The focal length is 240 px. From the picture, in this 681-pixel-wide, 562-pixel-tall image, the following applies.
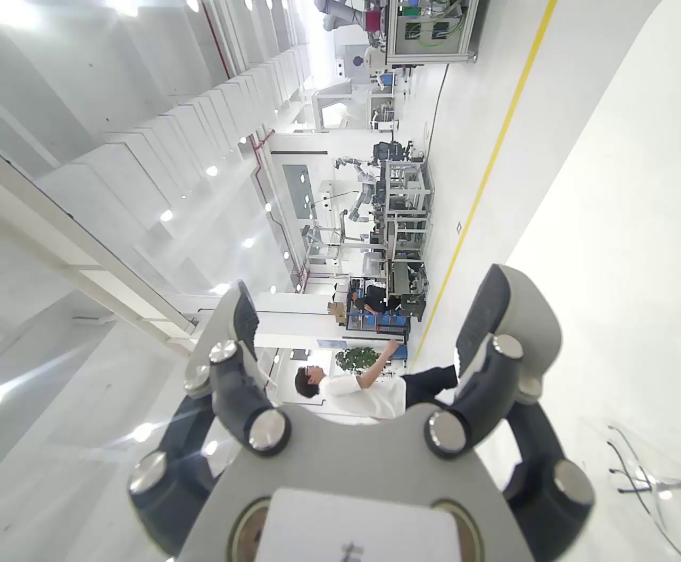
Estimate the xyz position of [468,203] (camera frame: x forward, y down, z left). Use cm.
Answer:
(257.1, -65.2, -117.0)

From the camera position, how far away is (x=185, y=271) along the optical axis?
4771 millimetres

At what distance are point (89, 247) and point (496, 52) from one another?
4704mm

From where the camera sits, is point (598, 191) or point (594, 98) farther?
point (594, 98)

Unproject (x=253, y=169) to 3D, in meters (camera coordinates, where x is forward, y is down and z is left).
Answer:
(6.010, -2.378, 2.736)

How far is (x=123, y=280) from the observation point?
327.3cm

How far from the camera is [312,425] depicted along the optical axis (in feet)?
0.224

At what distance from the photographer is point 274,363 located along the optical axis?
23.836 feet

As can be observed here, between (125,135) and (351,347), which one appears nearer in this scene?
(125,135)

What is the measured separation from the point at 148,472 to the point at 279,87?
7.564 metres

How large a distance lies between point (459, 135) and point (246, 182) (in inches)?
200.43

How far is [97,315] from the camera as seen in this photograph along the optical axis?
174.73 inches

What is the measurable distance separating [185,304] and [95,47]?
3.818 meters

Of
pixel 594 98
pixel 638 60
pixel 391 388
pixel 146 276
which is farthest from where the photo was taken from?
pixel 146 276

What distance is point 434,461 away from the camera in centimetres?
6.2

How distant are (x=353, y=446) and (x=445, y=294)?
350.6cm

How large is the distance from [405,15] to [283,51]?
578.1 centimetres

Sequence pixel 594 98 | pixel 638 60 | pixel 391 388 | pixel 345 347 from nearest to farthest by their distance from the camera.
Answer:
pixel 638 60 < pixel 594 98 < pixel 391 388 < pixel 345 347

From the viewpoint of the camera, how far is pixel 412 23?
226.7 centimetres

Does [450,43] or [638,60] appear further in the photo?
[450,43]

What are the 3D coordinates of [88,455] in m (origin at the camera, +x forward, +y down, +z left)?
(3.527, 2.895, 4.102)

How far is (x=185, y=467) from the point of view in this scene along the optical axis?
0.072m

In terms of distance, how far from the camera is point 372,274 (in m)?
4.823
